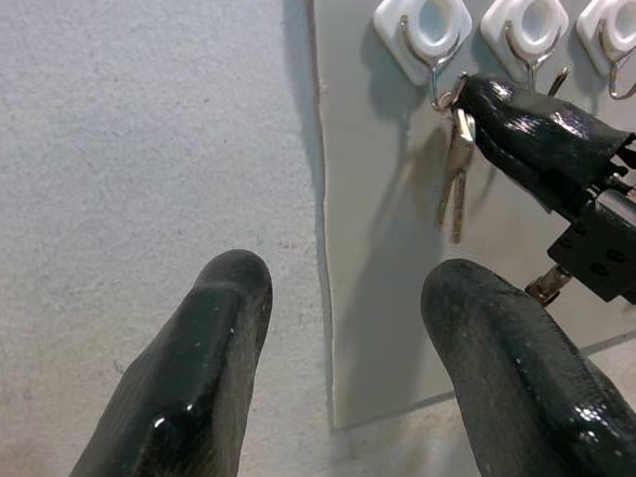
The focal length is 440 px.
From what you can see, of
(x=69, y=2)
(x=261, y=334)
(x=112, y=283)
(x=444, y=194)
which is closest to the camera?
(x=261, y=334)

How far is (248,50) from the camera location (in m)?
0.173

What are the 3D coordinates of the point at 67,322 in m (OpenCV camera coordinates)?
(-0.101, 0.034, 0.176)

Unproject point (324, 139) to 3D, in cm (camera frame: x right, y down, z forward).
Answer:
(0.3, -4.3, 19.2)

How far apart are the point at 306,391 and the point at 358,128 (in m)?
0.132

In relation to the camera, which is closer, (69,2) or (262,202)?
(69,2)

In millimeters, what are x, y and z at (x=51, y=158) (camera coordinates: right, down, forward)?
(-97, -29, 159)

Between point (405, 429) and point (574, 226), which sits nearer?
point (574, 226)

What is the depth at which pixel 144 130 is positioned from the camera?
6.59 inches

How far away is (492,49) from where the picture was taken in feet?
0.704

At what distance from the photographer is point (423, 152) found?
0.208 m

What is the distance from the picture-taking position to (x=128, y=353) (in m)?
0.188

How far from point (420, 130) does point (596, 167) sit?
0.247ft

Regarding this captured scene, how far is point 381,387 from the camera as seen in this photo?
9.47 inches

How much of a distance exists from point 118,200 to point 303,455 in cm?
16.2

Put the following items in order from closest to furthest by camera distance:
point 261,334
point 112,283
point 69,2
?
point 261,334, point 69,2, point 112,283

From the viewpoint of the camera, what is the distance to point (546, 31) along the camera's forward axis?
0.215 m

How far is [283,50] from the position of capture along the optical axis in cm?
17.7

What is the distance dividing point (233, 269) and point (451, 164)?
137 millimetres

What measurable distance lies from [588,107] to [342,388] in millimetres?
204

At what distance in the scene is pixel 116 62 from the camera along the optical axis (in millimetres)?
158

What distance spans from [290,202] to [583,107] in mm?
174
